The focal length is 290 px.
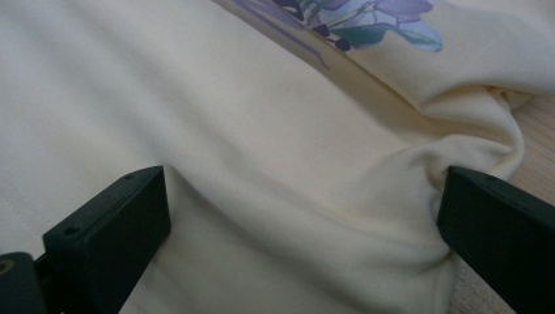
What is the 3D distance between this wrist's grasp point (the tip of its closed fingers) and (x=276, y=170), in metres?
0.019

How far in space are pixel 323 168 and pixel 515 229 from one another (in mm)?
52

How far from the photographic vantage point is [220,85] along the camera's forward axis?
4.21 inches

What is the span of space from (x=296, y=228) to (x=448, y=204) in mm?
46

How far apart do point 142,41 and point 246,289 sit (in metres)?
0.102

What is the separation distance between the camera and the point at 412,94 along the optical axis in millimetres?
87

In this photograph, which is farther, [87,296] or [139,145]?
[139,145]

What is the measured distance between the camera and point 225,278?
9.1cm

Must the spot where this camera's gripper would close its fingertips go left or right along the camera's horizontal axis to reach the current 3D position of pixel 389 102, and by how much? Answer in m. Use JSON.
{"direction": "right", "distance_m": 0.030}

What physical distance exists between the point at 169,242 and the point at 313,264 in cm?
4.8

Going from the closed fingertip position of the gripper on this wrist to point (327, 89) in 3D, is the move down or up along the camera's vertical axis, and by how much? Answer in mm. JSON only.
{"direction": "up", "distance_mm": 31}

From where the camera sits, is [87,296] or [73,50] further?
[73,50]

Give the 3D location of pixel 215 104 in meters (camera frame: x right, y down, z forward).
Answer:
(-0.022, -0.019, 0.102)

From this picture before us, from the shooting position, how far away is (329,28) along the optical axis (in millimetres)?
105

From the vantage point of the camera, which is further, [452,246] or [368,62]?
[368,62]

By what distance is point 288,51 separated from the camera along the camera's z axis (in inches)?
4.36

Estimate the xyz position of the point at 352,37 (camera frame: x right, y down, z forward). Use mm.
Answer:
(27, -43, 102)

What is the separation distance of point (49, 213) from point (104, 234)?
0.174ft

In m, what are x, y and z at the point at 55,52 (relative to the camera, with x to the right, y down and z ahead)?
(-0.091, -0.043, 0.116)

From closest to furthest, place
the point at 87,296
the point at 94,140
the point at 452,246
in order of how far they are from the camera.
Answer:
the point at 87,296, the point at 452,246, the point at 94,140

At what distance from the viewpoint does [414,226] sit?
0.089 metres

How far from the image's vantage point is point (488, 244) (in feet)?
0.234

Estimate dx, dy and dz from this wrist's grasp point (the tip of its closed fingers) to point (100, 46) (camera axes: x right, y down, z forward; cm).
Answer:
(-8.1, -5.1, 0.2)

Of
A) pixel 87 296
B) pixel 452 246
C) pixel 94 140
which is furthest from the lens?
pixel 94 140

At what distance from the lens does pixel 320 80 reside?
106mm

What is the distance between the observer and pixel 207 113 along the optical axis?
100 mm
